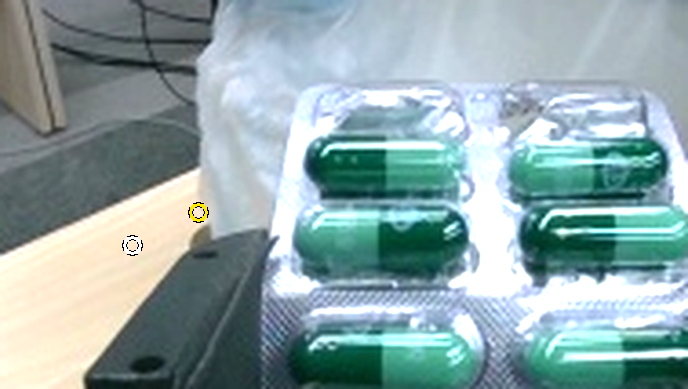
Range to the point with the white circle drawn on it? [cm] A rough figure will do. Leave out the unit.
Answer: 53
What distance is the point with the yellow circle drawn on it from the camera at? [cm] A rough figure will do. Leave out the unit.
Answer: 56
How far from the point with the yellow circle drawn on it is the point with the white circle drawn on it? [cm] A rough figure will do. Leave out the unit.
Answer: 5
